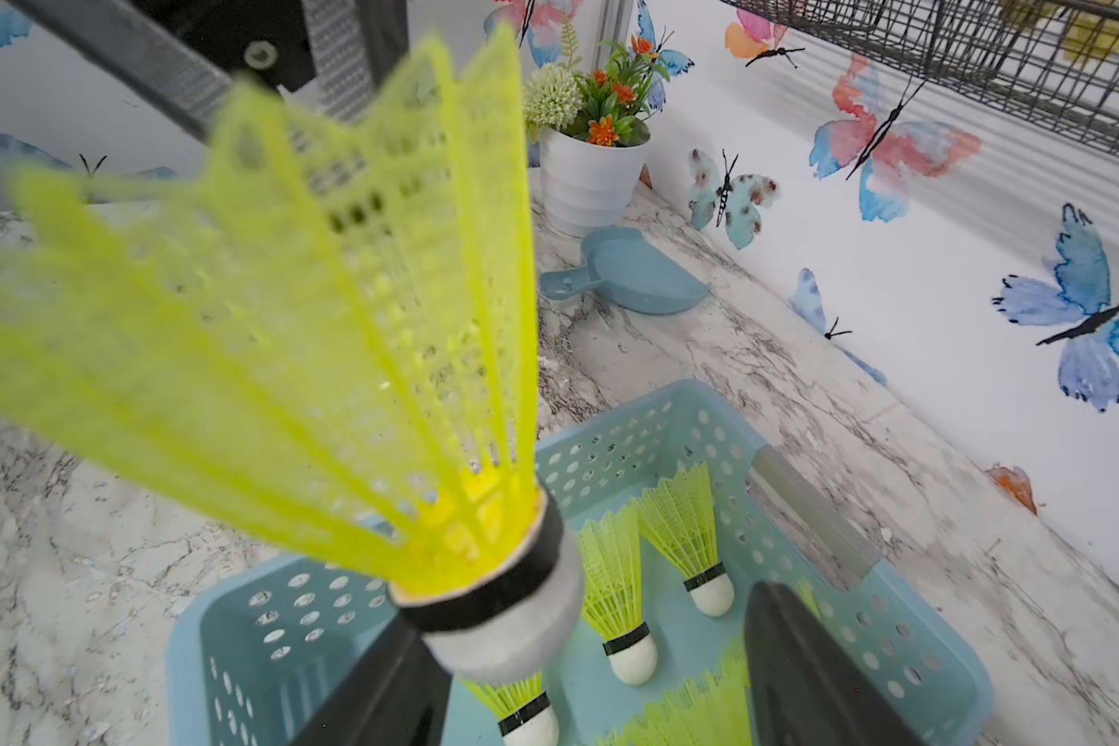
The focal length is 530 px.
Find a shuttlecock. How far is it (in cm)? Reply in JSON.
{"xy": [679, 531], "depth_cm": 32.3}
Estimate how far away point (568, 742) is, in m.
0.26
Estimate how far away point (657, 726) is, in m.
0.26
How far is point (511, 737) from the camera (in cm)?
24.1
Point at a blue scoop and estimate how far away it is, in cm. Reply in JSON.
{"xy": [654, 274], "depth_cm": 59.1}
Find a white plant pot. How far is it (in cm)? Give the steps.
Pixel: (591, 176)
Edges: (542, 179), (632, 193)
Size in the image = sqrt((632 - 542)^2 + (193 - 179)^2) = 91 px
Actual size ≈ 10.3 cm
Distance = focal length * actual size / size in the image = 530 * 10.3 / 91 = 60.0 cm
